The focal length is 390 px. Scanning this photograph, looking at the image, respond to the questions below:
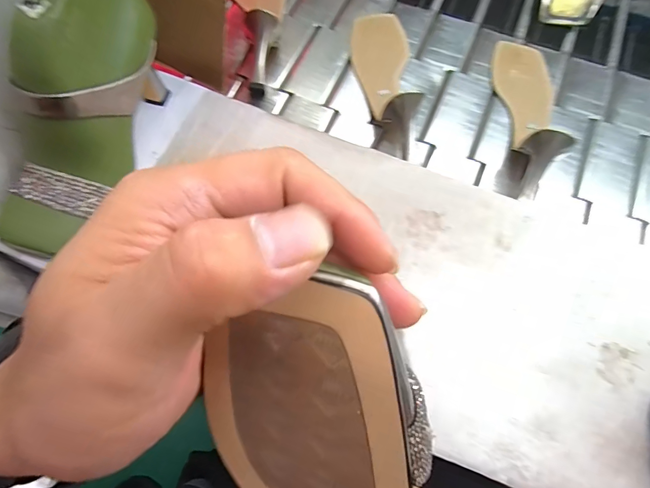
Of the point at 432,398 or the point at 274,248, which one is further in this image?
the point at 432,398

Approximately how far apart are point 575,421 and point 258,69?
488mm

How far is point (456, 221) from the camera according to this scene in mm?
384

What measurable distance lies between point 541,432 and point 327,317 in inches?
11.75

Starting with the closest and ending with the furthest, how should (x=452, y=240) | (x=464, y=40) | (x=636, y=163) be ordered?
(x=452, y=240)
(x=636, y=163)
(x=464, y=40)

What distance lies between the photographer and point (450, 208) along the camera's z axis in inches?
15.29

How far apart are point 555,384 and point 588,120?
14.21 inches

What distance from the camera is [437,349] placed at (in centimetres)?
34.6

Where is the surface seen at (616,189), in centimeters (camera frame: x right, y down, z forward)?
(34.8, -6.5, 47.7)

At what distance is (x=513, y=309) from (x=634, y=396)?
0.113 meters

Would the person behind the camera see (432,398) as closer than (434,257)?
Yes

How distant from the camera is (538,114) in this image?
508 millimetres

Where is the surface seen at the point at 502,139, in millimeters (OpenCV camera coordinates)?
(221, -130, 492)

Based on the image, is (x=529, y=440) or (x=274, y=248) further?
(x=529, y=440)

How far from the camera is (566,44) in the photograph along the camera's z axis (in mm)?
562

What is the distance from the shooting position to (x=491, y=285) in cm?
36.1

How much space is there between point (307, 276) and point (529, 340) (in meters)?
0.321

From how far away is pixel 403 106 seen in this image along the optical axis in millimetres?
431

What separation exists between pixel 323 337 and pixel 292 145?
0.310 m

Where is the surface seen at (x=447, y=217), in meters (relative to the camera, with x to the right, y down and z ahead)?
(0.120, -0.026, 0.385)

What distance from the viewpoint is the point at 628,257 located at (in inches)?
16.59

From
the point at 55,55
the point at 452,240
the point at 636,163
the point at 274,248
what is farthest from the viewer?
the point at 636,163

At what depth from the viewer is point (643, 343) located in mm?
348
